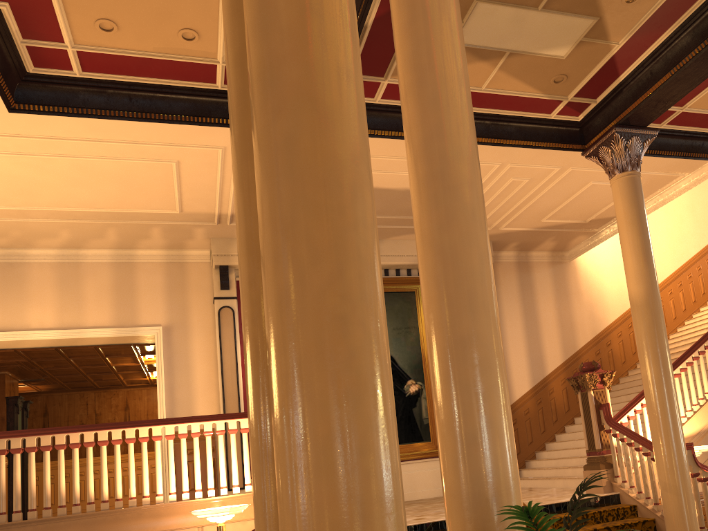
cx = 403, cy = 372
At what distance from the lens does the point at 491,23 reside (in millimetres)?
5644

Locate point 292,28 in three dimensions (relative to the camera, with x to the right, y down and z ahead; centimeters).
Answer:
(-33, -98, 171)

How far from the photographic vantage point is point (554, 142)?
7539 millimetres

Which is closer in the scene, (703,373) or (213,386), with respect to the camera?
(703,373)

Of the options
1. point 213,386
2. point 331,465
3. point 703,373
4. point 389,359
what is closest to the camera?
point 331,465

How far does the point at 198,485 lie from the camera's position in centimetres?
644

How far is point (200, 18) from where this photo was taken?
5.18 metres

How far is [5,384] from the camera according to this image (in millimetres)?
11408

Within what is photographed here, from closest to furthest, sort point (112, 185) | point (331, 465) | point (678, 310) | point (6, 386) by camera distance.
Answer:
point (331, 465) → point (112, 185) → point (6, 386) → point (678, 310)

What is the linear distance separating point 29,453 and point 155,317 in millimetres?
4599

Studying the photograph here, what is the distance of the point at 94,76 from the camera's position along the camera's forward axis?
225 inches

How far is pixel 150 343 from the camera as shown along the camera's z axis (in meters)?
10.7

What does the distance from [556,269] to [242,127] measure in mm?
11233

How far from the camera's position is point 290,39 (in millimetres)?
1709

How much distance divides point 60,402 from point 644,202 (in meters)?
13.4

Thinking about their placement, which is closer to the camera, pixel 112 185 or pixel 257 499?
pixel 257 499

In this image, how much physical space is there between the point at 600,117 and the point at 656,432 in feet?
12.7

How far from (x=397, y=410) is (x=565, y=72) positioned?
6.25m

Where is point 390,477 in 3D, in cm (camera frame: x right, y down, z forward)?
(-2, 28, 161)

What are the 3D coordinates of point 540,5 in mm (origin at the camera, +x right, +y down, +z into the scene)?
(1220, -3348, 5478)

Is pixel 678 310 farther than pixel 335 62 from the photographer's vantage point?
Yes

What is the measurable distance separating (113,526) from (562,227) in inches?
361

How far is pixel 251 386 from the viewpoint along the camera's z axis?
7.92 ft
